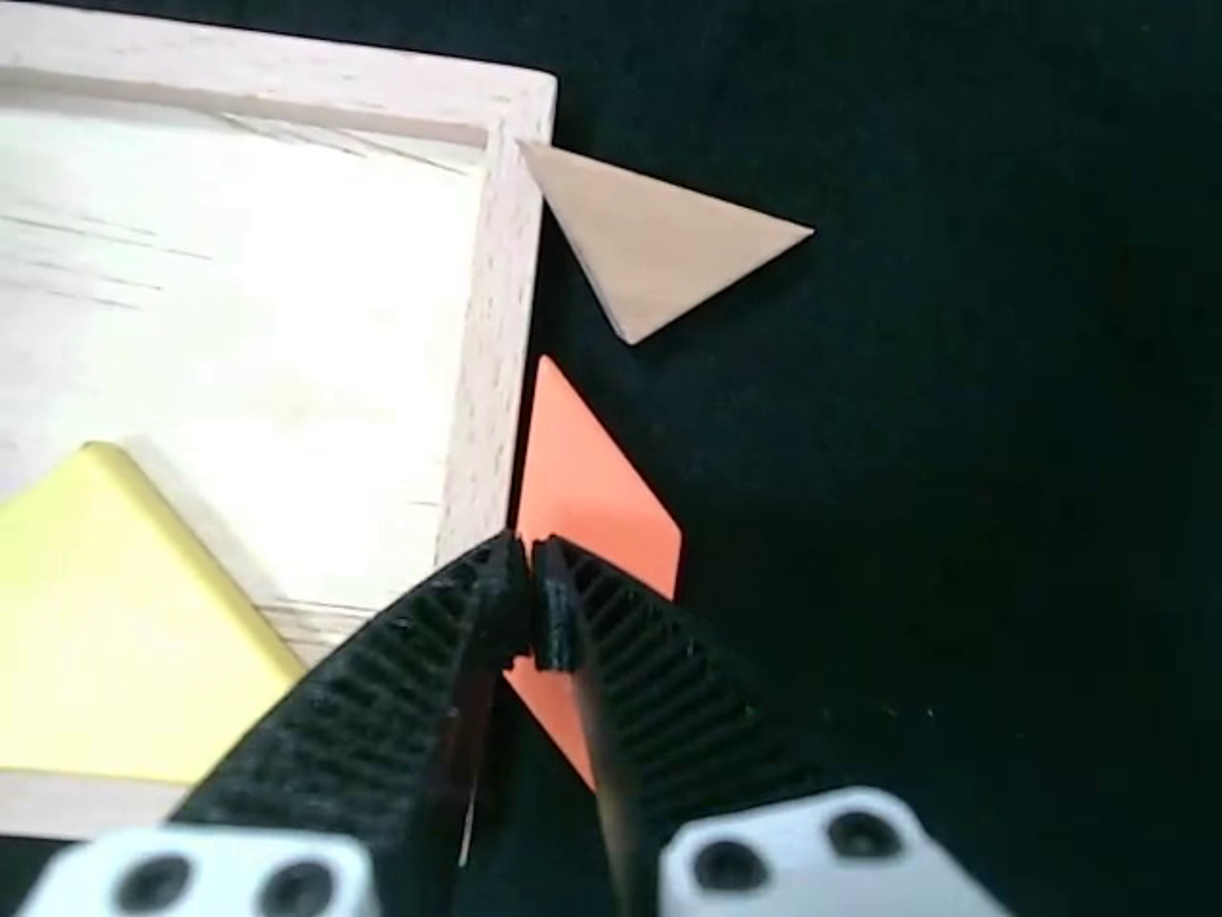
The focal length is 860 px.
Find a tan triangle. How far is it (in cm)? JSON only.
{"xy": [650, 239], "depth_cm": 14.2}
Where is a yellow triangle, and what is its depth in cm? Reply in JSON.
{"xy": [115, 629], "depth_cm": 13.4}
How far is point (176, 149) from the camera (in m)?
0.137
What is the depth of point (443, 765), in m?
0.089
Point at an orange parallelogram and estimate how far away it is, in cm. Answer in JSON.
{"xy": [590, 490], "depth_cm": 14.2}
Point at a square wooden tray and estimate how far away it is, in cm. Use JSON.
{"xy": [485, 344], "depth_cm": 13.9}
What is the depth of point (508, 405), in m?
0.139
